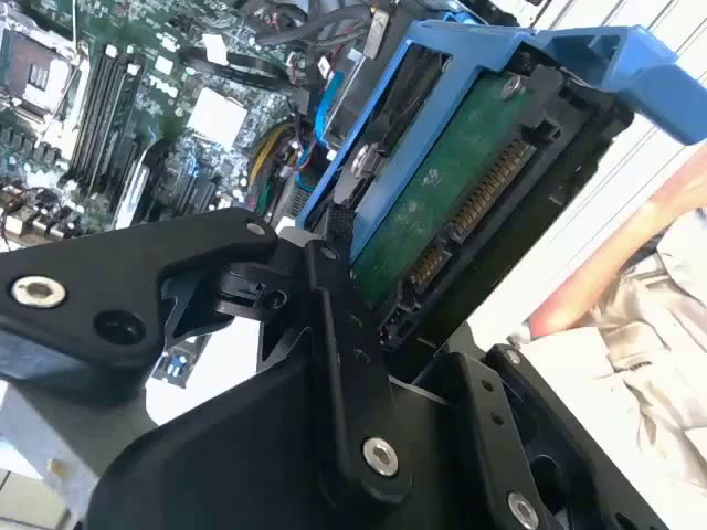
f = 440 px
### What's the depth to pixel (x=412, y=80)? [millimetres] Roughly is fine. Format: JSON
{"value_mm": 153}

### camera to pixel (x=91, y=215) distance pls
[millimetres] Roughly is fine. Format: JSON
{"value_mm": 461}

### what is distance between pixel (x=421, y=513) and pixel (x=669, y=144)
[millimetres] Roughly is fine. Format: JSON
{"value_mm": 535}

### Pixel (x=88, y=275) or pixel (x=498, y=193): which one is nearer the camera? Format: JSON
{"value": "pixel (x=88, y=275)"}

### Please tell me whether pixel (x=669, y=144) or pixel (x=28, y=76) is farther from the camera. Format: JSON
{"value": "pixel (x=669, y=144)"}

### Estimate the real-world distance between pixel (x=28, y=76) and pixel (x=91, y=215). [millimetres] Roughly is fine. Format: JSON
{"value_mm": 138}

